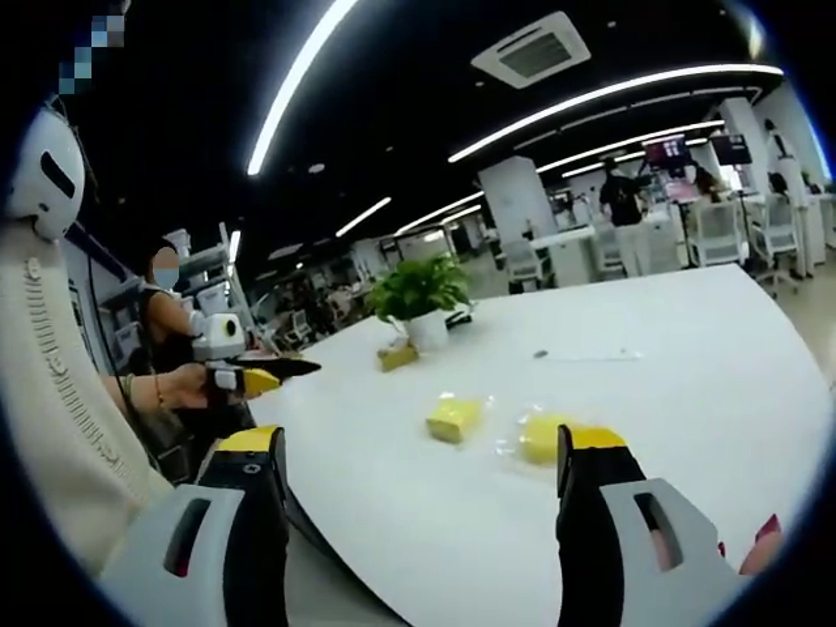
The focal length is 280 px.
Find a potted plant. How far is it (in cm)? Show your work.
Position in the image: (419, 290)
Endpoints: (403, 322), (454, 261)
Size in the image = sqrt((454 - 403)^2 + (322 - 261)^2) = 80 px
Actual size: about 28.7 cm
Depth = focal length * actual size / size in the image = 280 * 28.7 / 80 = 100.5 cm
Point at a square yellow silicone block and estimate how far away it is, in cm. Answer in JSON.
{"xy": [453, 418], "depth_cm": 45.5}
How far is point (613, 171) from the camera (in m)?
1.985
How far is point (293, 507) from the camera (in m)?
0.366
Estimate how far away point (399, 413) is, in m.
0.617
